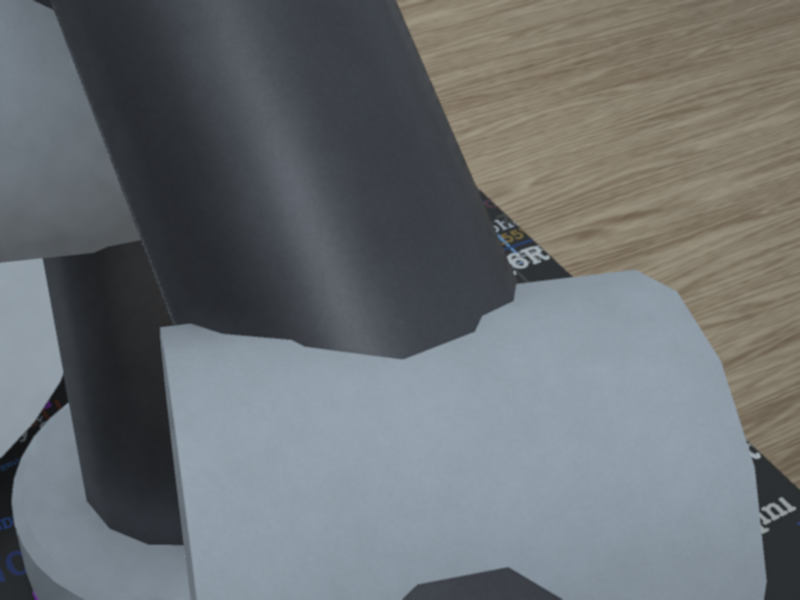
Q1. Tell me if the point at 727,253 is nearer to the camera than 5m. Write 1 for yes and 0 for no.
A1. 1

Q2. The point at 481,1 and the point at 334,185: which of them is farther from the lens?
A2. The point at 481,1.

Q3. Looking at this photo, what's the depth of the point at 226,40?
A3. 0.246m.

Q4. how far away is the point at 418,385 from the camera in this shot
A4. 0.228m.

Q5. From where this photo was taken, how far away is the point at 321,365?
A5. 0.232m.

